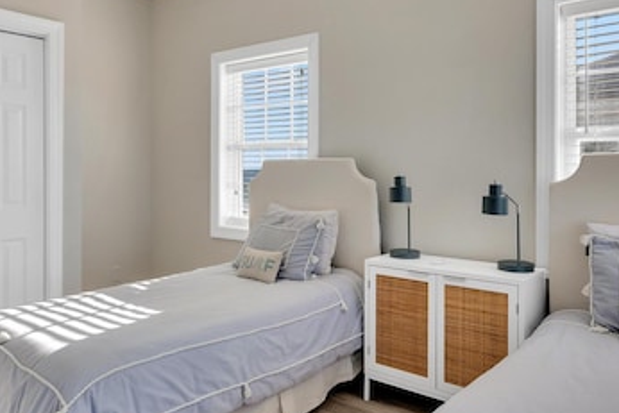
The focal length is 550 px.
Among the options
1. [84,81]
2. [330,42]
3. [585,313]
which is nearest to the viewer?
[585,313]

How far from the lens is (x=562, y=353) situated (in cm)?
199

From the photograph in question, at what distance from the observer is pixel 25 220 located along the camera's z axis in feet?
10.9

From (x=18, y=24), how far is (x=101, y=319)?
79.0 inches

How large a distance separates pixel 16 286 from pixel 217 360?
5.91 ft

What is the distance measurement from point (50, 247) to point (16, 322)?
1.30 meters

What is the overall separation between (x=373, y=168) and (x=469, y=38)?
0.96 meters

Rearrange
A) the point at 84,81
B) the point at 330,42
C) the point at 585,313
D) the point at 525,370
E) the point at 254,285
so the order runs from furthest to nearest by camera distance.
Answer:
the point at 84,81 > the point at 330,42 > the point at 254,285 > the point at 585,313 > the point at 525,370

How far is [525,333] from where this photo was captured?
263 cm

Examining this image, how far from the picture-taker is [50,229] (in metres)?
3.44

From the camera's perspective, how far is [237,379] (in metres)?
2.31

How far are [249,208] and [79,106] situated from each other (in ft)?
4.53

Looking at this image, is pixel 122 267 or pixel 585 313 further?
pixel 122 267

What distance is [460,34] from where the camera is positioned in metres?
3.08

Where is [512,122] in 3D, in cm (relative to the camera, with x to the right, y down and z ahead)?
(107, -46, 294)

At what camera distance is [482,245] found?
3.10 meters

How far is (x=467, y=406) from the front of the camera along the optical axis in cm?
156

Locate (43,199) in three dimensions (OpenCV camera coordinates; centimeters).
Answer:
(-170, -5, 341)

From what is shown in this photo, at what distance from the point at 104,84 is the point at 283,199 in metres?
1.95

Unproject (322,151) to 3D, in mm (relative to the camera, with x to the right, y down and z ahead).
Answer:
(85, -388, 3730)

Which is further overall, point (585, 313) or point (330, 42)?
point (330, 42)

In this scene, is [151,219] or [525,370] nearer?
[525,370]

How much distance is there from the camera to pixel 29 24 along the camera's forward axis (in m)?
3.21
